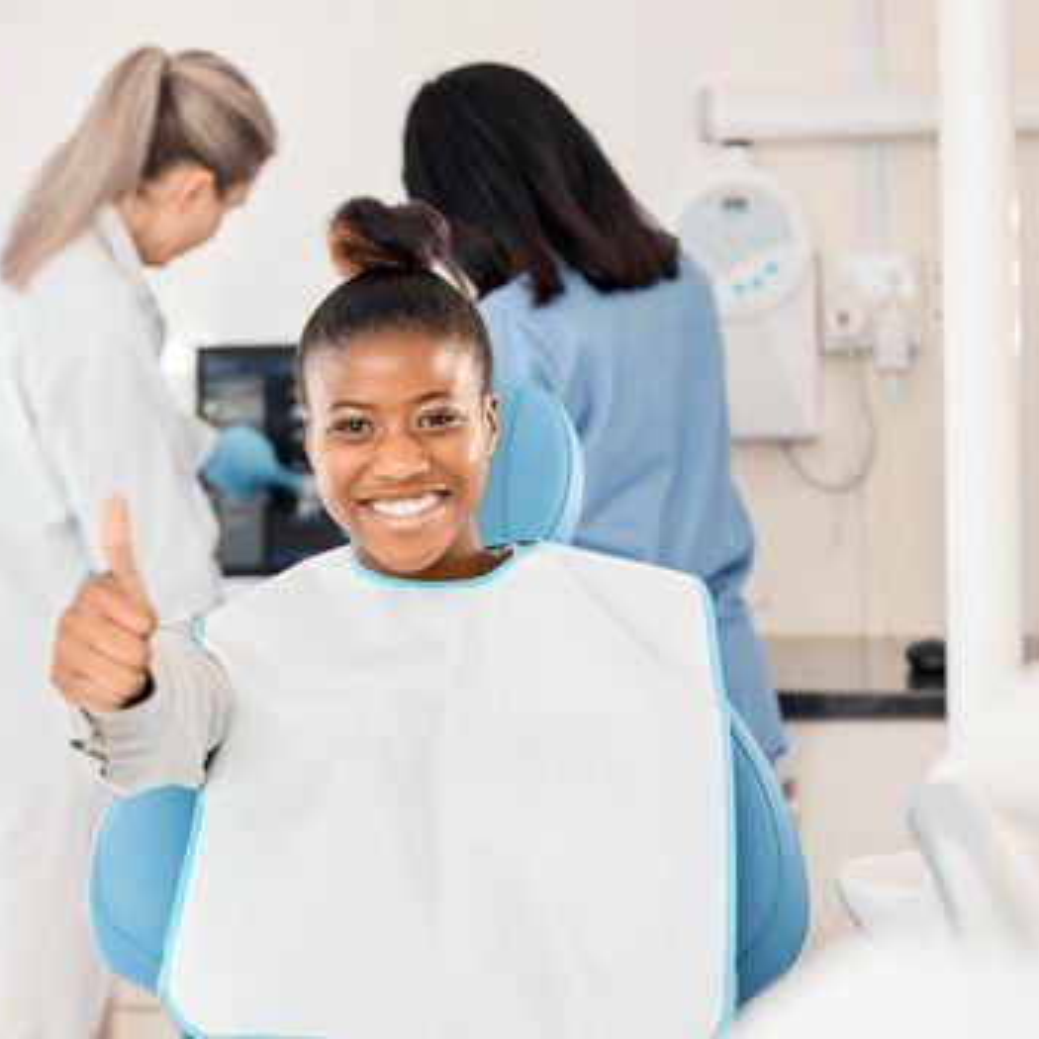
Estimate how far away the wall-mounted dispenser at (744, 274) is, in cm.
341.2
